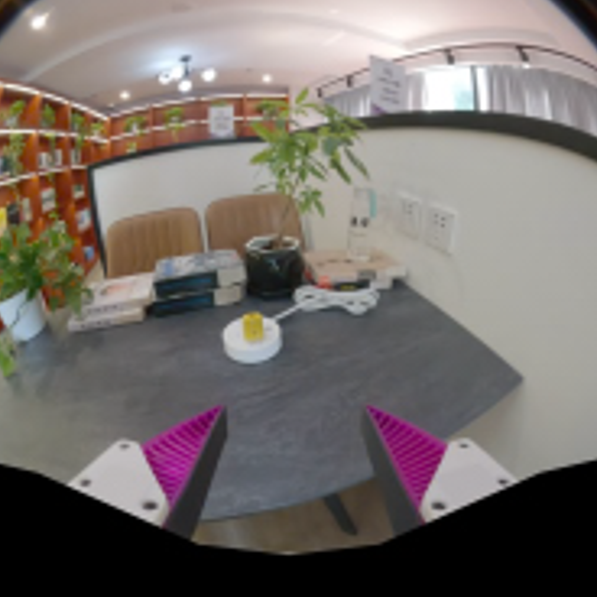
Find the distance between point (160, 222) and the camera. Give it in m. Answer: Depth: 0.983 meters.
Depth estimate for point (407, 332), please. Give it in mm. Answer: It's 523 millimeters away.
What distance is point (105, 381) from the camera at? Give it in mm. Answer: Point (105, 381) sits about 392 millimeters away.
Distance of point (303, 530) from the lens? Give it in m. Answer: The depth is 0.726 meters.
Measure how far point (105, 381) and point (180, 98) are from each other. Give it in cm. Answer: Straight line: 490.6 centimeters.
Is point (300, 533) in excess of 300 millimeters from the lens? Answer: yes
